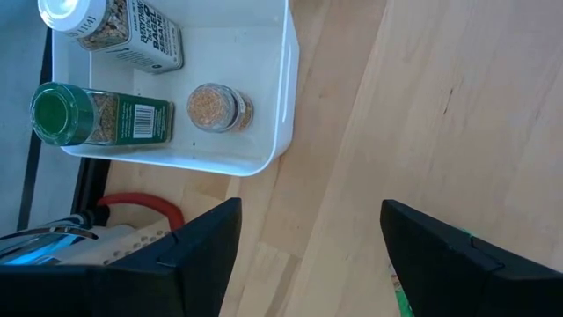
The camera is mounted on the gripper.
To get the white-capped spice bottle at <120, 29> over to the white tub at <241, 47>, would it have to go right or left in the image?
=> right
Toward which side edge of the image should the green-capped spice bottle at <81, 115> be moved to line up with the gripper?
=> right
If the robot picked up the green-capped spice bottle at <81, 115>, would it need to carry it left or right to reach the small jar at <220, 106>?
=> right
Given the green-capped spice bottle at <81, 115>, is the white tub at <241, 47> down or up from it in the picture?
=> up
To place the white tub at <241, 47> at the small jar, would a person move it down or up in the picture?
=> down
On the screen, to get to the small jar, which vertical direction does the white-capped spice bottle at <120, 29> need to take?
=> down
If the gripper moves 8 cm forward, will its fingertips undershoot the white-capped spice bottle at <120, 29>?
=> yep
